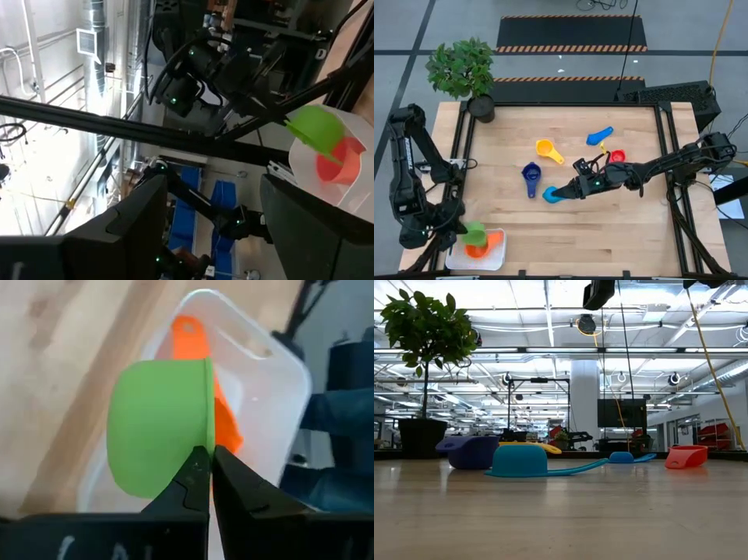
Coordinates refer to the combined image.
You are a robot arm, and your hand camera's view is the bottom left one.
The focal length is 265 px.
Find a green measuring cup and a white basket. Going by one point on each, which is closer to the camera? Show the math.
Green measuring cup: pixel (156, 430), depth: about 10.8 cm
White basket: pixel (277, 373), depth: about 24.9 cm
Comparison: 10.8 < 24.9
Closer: green measuring cup
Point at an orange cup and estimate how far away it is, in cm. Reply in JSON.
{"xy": [196, 340], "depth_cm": 26.1}
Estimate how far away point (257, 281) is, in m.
0.31
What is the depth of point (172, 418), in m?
0.11
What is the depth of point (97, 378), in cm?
22.6
